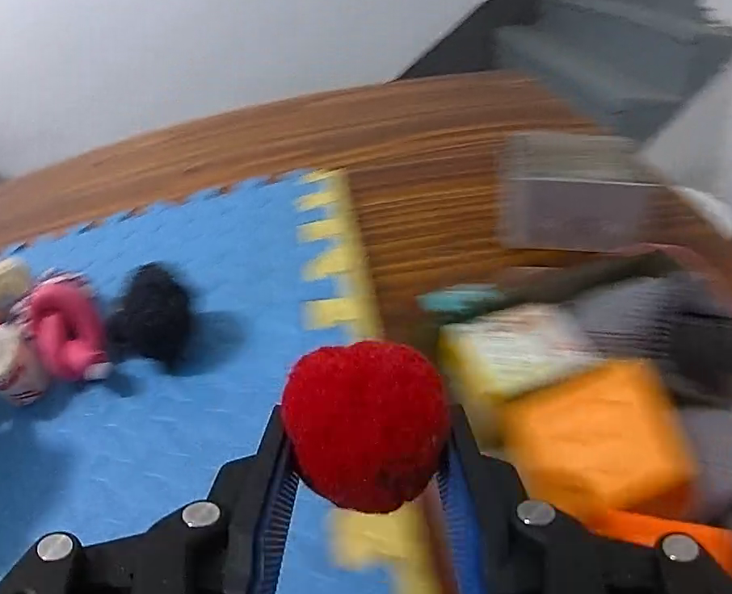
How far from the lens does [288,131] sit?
59.6 cm

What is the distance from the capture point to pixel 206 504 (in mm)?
79

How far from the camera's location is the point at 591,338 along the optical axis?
211 millimetres

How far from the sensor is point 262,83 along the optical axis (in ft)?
5.866

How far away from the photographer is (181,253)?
365 mm

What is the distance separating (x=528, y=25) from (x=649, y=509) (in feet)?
6.852

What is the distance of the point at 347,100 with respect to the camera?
671 millimetres

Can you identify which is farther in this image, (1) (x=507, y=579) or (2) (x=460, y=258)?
(2) (x=460, y=258)

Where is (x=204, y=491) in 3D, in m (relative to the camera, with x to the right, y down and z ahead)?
(-0.073, 0.089, 0.205)

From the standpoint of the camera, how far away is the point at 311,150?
53.8cm

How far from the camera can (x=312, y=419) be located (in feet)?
0.332

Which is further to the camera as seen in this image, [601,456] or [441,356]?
[441,356]

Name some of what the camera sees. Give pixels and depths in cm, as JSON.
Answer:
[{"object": "fuzzy red ball", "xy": [365, 424], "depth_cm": 9.9}]

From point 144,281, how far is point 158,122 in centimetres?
185.1

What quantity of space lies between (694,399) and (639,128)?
1234mm

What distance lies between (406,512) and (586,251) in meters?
0.241

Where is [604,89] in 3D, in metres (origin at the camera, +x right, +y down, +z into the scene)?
(0.641, -0.555, 1.140)

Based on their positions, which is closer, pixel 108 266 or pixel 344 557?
pixel 344 557
